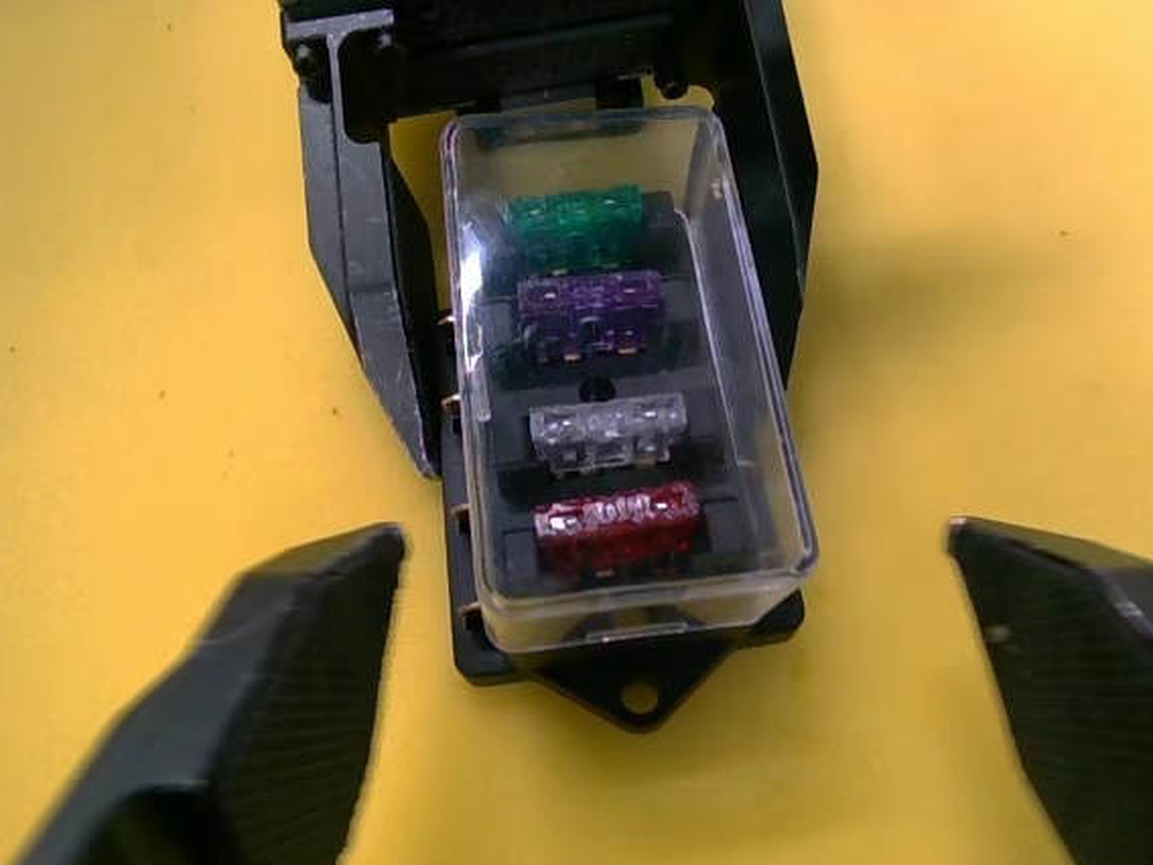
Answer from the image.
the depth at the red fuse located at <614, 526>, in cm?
About 10.3 cm
